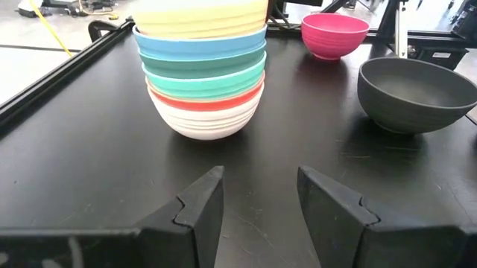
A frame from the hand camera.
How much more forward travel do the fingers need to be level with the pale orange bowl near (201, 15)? 0.130 metres forward.
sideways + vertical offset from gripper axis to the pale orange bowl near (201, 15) It's 0.044 metres to the left and 0.083 metres up in the gripper's frame.
